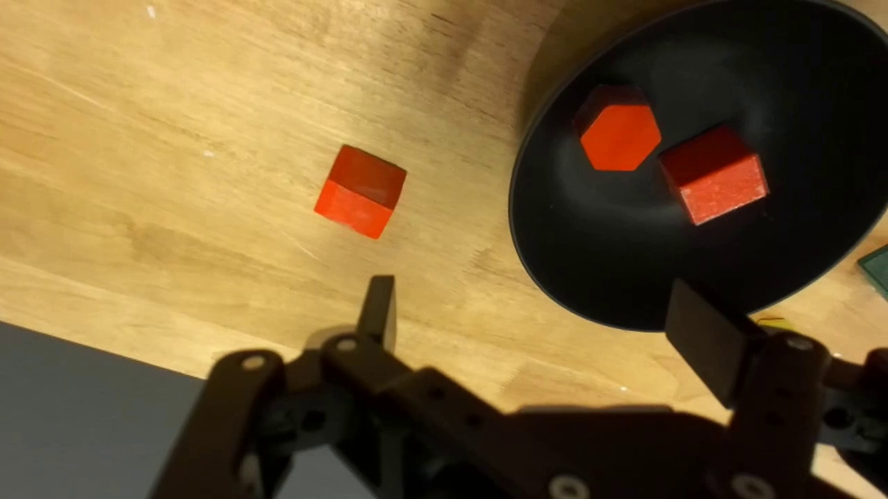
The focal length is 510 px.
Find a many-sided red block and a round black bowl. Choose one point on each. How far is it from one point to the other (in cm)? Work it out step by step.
Many-sided red block: at (615, 122), depth ≈ 24.8 cm
Round black bowl: at (769, 66), depth ≈ 24.7 cm
Offset in the image plane ≈ 7.9 cm
Depth offset = 24.8 - 24.7 = 0.1 cm
Straight-line distance = √(offset in the image plane² + depth offset²) = √(7.9² + 0.1²) = 7.9 cm
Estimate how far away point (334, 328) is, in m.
0.38
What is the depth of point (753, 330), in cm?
12.6
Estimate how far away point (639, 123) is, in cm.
24.7
